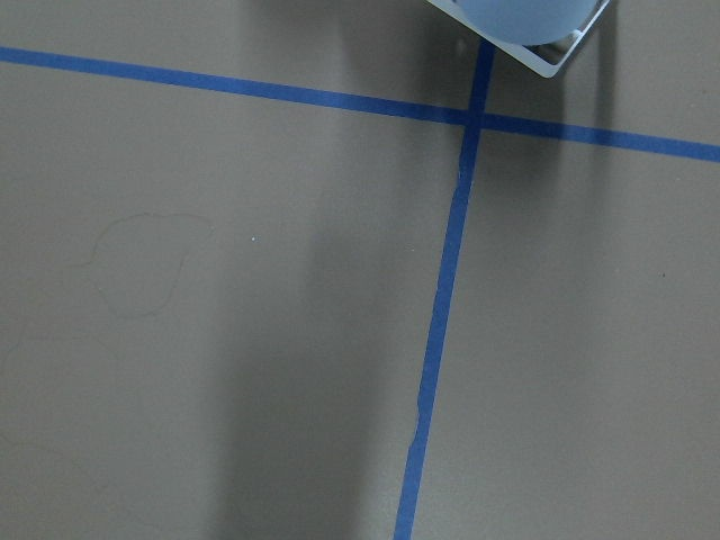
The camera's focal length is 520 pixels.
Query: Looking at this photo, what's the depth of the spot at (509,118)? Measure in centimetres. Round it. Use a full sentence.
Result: The z-distance from the camera to the spot at (509,118) is 33 centimetres.
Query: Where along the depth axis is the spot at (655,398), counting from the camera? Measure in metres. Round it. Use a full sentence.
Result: The spot at (655,398) has a depth from the camera of 0.31 metres.
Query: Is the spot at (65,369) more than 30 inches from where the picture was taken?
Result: no
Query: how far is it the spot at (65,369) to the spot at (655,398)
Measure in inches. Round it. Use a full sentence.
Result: The spot at (655,398) lies at a distance from the spot at (65,369) of about 15 inches.
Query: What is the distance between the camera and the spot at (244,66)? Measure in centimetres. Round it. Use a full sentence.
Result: In camera coordinates, the spot at (244,66) has a depth of 34 centimetres.
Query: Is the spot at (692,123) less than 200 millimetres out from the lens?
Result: no
